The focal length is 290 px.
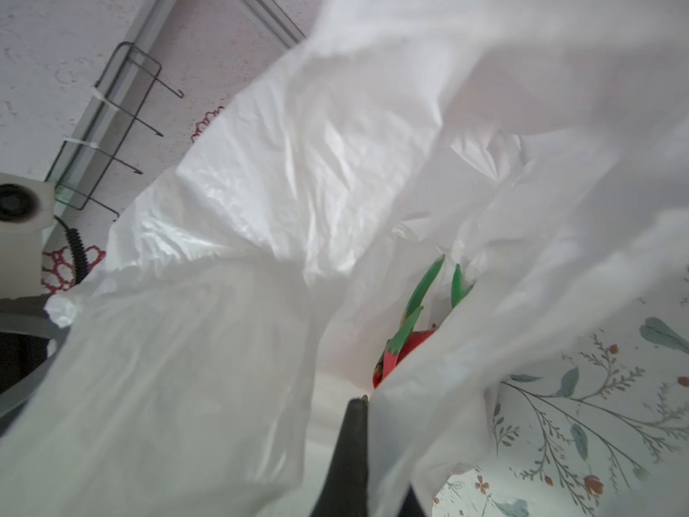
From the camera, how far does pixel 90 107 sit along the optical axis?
0.49 meters

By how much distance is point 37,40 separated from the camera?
0.46 metres

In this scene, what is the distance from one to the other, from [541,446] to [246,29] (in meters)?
0.75

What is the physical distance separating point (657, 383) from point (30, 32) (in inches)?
32.89

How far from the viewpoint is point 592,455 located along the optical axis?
213mm

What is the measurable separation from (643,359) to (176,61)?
741mm

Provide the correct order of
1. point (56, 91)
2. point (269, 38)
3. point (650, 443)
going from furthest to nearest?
point (269, 38) → point (56, 91) → point (650, 443)

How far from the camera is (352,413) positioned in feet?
0.28

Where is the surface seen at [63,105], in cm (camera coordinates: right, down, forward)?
(-43.6, -22.3, 48.6)

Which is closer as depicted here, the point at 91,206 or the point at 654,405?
the point at 654,405

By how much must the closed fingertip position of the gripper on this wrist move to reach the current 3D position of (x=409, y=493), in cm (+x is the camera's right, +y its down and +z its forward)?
(0.5, -0.4, -3.6)

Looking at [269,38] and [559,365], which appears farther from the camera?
[269,38]

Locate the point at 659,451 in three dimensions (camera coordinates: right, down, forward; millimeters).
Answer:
(225, 128, 190)

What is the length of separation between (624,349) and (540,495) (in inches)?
5.15

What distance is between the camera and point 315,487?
0.664ft

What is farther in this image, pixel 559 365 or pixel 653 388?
pixel 559 365

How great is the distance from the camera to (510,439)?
25.1 cm

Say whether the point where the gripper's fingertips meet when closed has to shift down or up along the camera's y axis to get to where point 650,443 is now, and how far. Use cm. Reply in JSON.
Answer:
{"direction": "down", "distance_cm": 7.6}

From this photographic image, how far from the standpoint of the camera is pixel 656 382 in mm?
200

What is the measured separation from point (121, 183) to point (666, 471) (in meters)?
0.75

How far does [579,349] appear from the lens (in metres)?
0.24

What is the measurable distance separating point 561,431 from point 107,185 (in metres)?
0.71

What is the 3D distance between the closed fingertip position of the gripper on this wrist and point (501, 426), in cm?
23.6

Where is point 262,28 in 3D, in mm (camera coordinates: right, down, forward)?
(-161, -428, 588)

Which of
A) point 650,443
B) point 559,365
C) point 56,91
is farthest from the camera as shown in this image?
point 56,91

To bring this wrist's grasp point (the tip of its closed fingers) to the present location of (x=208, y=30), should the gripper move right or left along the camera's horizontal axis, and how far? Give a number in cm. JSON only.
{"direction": "left", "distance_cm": 25.4}

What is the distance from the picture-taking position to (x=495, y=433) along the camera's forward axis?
26.2 centimetres
